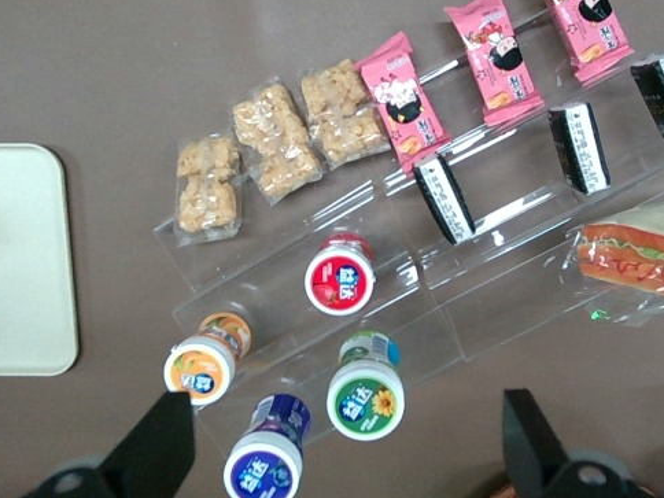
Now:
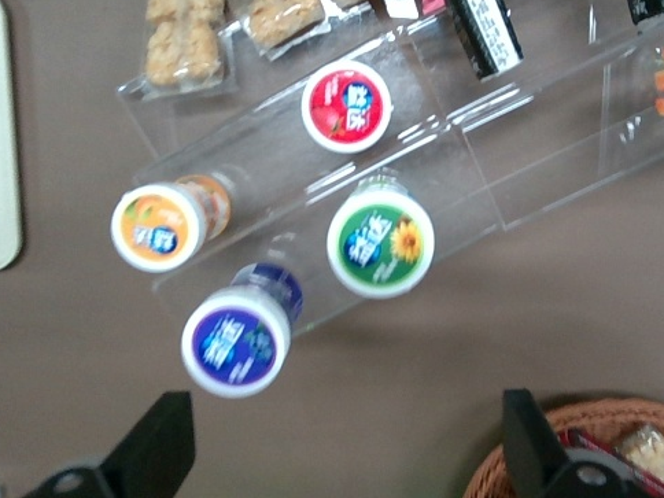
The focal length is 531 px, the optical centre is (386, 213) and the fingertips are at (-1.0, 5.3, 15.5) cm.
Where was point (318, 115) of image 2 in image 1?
[318, 289]
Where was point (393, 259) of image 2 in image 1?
[374, 416]
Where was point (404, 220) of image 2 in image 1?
[381, 389]
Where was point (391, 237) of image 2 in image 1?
[372, 401]
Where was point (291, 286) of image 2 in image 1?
[301, 413]
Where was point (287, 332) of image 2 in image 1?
[299, 462]
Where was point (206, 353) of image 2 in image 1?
[241, 483]
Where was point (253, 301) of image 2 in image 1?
[273, 445]
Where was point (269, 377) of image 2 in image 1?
out of view
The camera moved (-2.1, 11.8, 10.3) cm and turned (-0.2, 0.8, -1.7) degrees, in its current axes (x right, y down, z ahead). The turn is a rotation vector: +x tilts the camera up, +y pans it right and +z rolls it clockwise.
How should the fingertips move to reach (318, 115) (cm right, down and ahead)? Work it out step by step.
Match in image 1: (318, 289)
Lens distortion: small
With the camera's turn undone = (318, 289) rotated by (0.2, -0.8, 1.7) degrees = (308, 285)
Disparity in y = 285 - 115 = 170 px
Pixels from centre = 285 - 213 = 72 px
Depth = (focal length · move down - pixels from centre · move ahead) / disparity = (531 · 11.8 - 72 · 10.3) / 170 = (6265.8 - 741.6) / 170 = 5524.2 / 170 = 32.5 cm
Right of the camera = (x - centre x) · depth / focal length = (318 - 386) · 32.5 / 531 = -4.2 cm
Down from the camera = (y - centre y) · depth / focal length = (115 - 213) · 32.5 / 531 = -6.0 cm
Offset = (right, down, depth) - fingertips = (-4.2, -6.0, 32.5) - (-1.0, 5.3, 15.5) = (-3.2, -11.3, 17.0) cm
Between the fingers? no
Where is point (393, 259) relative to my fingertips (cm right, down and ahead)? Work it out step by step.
Match in image 1: (374, 416)
Lens distortion: small
With the camera's turn undone = (374, 416) rotated by (0.2, -0.8, 1.7) degrees = (361, 413)
Disparity in y = 413 - 259 = 154 px
Pixels from centre = 413 - 213 = 200 px
Depth = (focal length · move down - pixels from centre · move ahead) / disparity = (531 · 11.8 - 200 · 10.3) / 154 = (6265.8 - 2060) / 154 = 4205.8 / 154 = 27.3 cm
Right of the camera = (x - centre x) · depth / focal length = (393 - 386) · 27.3 / 531 = 0.4 cm
Down from the camera = (y - centre y) · depth / focal length = (259 - 213) · 27.3 / 531 = 2.4 cm
Offset = (right, down, depth) - fingertips = (0.4, 2.4, 27.3) - (-1.0, 5.3, 15.5) = (1.4, -2.9, 11.8) cm
Between the fingers? no
